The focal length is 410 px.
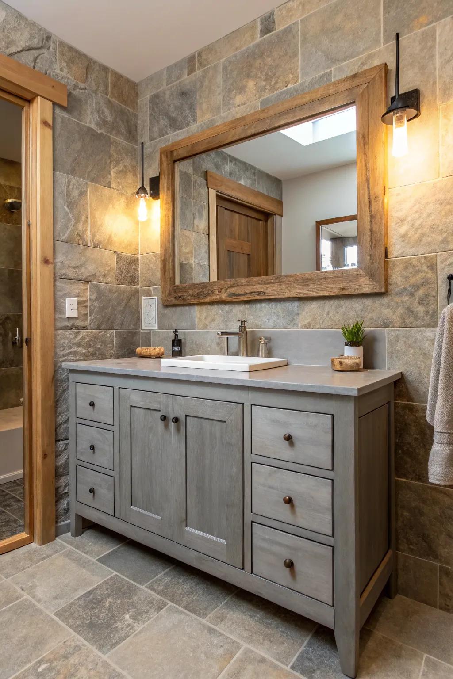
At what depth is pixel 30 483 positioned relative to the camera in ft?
6.61

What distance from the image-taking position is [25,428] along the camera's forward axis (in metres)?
2.01

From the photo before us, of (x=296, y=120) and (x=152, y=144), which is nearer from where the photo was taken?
(x=296, y=120)

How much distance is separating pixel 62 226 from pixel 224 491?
1545 mm

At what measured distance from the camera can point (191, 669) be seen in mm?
1229

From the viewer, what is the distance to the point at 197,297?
2.21 metres

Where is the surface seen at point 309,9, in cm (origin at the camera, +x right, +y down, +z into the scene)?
(37, -146, 180)

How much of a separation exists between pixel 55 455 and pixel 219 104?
2.00 m

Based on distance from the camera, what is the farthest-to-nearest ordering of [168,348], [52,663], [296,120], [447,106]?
[168,348] > [296,120] > [447,106] > [52,663]

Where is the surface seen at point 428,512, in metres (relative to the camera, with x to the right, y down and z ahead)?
(0.76, 0.65, 1.53)

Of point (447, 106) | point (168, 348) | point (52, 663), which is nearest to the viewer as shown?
point (52, 663)

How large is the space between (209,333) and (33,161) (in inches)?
47.6

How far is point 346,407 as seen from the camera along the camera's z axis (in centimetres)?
118

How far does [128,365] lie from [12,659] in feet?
3.56

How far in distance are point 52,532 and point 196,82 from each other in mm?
2474

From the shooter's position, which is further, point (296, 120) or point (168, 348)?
point (168, 348)

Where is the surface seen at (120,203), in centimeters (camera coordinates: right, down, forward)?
(-63, -81, 241)

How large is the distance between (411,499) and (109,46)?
263 centimetres

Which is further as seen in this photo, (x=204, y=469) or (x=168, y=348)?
(x=168, y=348)

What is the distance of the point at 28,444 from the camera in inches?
78.9

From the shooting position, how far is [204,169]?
85.7 inches

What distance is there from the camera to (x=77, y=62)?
2.16m

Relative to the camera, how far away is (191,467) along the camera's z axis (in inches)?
61.4
